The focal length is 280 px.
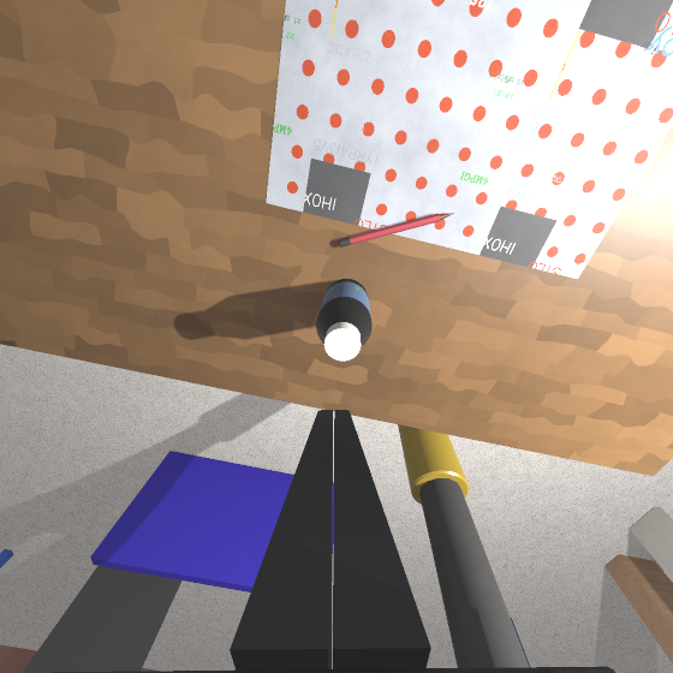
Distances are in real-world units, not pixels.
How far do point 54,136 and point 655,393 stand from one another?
75.7 centimetres

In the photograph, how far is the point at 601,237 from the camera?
285 millimetres

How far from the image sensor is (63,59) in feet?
0.82

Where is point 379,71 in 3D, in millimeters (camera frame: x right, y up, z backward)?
(37, 230, -240)

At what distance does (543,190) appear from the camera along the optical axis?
0.27 m

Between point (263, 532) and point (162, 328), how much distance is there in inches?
44.42

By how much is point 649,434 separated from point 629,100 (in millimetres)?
420

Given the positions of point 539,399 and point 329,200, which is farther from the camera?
point 539,399

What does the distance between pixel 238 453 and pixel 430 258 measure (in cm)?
137.7

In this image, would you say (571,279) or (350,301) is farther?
(571,279)

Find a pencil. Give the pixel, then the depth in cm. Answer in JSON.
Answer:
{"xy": [393, 228], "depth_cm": 28.6}

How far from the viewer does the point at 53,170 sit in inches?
11.35

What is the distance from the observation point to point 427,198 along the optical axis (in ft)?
0.92

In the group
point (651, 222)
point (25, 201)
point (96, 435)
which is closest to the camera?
point (651, 222)

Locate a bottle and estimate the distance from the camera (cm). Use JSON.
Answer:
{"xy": [344, 320], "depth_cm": 23.3}

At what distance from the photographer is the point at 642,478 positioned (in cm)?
127.5

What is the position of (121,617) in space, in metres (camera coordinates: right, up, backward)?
(-0.782, -1.023, -1.003)

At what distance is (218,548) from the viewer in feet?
3.46

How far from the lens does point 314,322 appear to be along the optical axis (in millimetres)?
346
